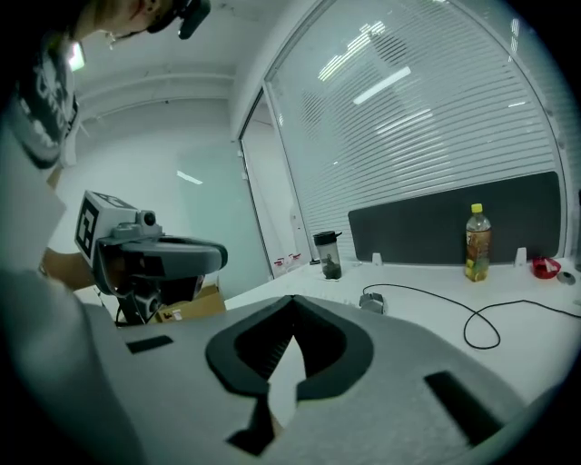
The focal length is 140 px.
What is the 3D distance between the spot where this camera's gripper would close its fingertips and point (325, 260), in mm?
471

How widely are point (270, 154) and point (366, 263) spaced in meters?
2.27

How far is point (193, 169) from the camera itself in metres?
1.49

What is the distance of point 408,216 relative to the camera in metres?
0.39

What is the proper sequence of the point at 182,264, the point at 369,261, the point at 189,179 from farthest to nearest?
the point at 189,179 → the point at 369,261 → the point at 182,264

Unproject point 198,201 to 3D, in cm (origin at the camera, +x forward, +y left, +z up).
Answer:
(149.8, 116.3, 34.9)

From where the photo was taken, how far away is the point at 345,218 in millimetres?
667

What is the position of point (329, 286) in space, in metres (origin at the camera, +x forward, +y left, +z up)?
(0.489, -0.147, -0.220)

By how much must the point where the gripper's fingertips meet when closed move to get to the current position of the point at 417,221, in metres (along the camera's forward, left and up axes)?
(0.264, -0.437, 0.080)

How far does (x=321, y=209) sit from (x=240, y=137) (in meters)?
1.78

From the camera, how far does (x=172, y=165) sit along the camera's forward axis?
53.99 inches

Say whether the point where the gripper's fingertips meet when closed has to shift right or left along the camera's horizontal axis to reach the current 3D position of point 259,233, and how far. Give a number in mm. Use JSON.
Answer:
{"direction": "left", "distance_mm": 417}

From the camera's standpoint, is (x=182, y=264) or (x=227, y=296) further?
(x=227, y=296)

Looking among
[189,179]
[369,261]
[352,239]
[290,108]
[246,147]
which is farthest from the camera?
[246,147]

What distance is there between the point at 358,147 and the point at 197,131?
2.23 m

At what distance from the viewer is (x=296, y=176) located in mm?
895

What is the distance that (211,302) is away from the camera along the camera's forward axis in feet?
3.64

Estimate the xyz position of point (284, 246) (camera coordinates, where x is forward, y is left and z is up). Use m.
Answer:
(2.167, 0.110, -0.281)

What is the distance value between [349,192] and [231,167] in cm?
166.5

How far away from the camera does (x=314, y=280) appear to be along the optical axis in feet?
1.90

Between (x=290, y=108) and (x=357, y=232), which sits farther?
(x=290, y=108)

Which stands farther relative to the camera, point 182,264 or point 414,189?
point 414,189

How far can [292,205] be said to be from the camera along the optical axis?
229.5 centimetres

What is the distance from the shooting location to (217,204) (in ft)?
5.21

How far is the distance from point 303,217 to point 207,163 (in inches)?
62.19

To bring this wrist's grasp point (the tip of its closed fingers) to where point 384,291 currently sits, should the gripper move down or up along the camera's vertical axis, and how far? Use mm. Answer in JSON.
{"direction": "down", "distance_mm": 140}

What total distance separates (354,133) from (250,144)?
2.05 metres
